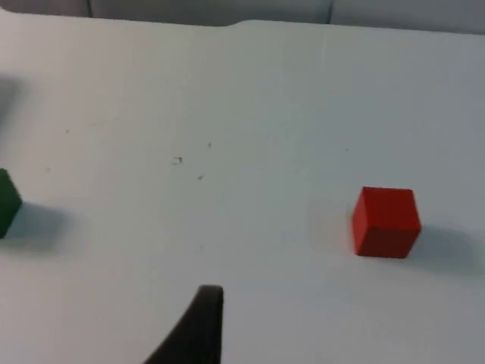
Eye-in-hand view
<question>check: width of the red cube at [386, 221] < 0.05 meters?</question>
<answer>no</answer>
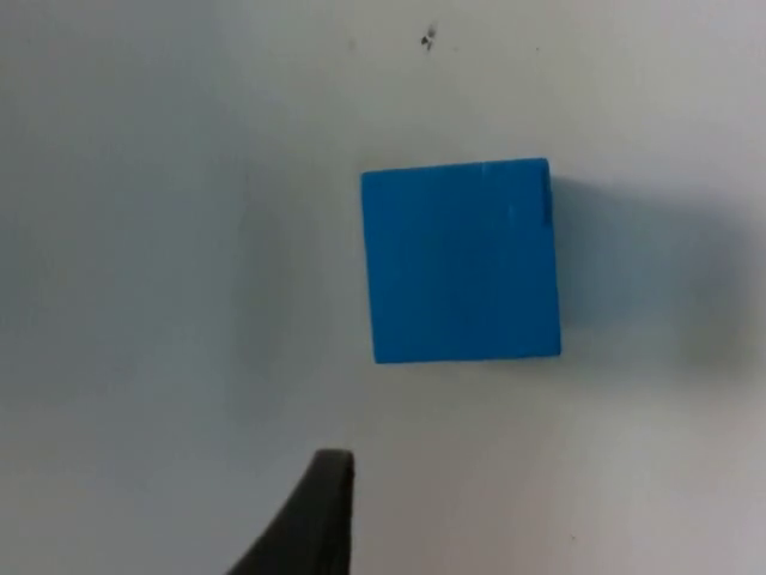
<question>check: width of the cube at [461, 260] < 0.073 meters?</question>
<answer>yes</answer>
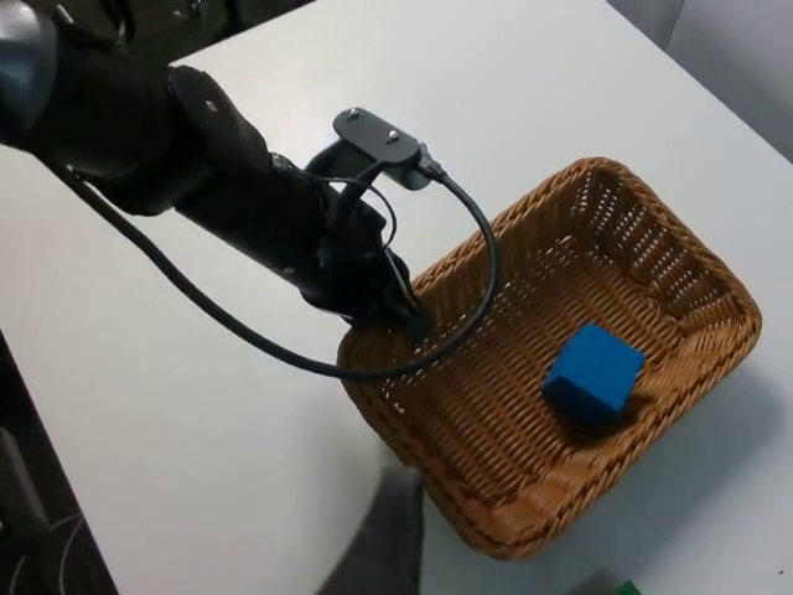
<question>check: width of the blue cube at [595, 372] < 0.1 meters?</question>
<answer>yes</answer>
